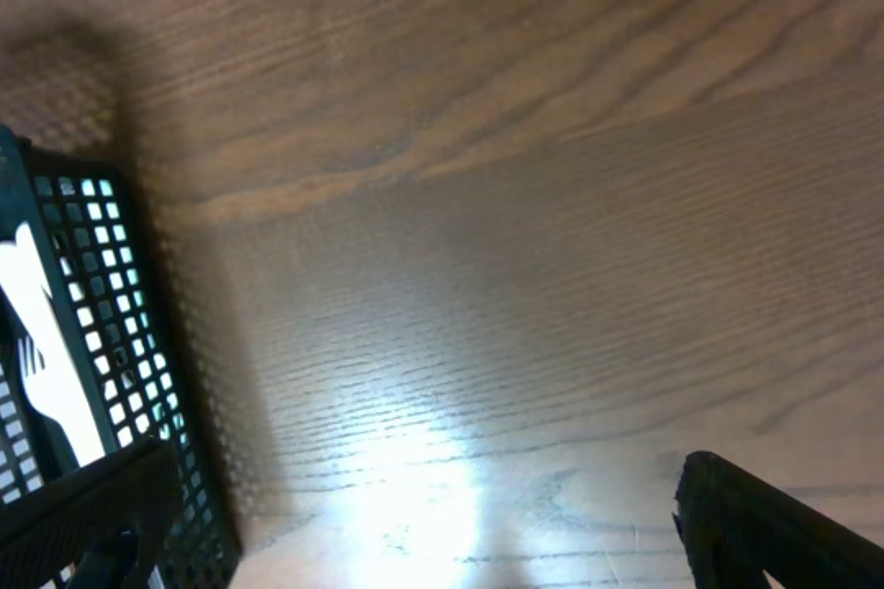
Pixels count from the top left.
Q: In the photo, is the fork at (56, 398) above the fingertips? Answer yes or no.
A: Yes.
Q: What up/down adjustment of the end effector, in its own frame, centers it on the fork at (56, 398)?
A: Shift 122 mm down.
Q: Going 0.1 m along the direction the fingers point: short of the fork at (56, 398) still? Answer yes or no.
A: yes
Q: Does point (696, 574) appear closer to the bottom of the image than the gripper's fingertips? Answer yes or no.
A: Yes.
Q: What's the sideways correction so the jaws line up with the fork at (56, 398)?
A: Something like 226 mm to the left.
